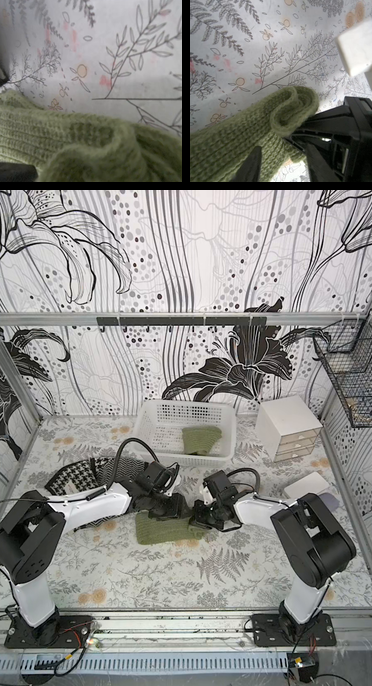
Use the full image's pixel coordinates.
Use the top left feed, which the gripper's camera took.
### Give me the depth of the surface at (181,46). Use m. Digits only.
0.065

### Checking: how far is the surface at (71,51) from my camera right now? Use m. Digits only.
0.110

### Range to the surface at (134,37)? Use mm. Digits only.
79

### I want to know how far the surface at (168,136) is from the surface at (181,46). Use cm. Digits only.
3.8

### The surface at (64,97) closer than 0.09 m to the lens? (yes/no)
no

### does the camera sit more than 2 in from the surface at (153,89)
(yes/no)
yes

